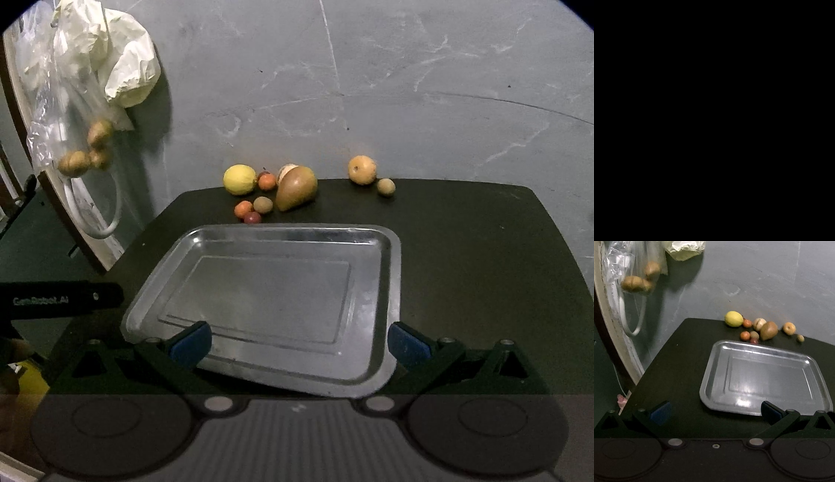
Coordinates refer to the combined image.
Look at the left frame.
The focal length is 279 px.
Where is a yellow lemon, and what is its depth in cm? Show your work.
Location: (240, 178)
Edges: (222, 179), (257, 179)
Span in pixels = 257 - 222 = 35 px
Actual span ≈ 6.0 cm
Distance from the camera = focal length * actual span / span in pixels = 279 * 6.0 / 35 = 47.8 cm
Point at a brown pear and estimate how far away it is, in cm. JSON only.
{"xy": [296, 193], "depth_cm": 37.6}
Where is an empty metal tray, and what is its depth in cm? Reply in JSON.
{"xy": [389, 267], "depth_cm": 26.2}
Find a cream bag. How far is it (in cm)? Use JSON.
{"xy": [127, 75], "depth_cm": 34.4}
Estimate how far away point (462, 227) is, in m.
0.297
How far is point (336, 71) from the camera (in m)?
0.334
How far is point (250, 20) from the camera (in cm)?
30.6
